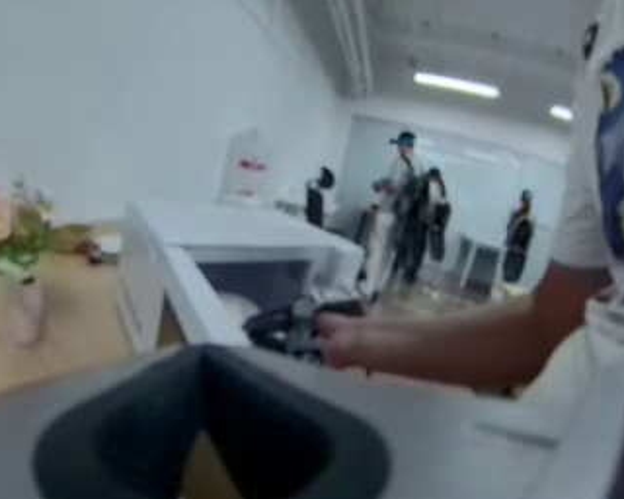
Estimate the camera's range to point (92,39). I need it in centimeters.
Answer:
66cm
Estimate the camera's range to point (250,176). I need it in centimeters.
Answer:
191cm
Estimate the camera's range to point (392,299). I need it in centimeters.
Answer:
340cm
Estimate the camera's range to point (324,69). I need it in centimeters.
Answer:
365cm
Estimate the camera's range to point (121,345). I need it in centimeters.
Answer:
47cm
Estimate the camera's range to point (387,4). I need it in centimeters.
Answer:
343cm
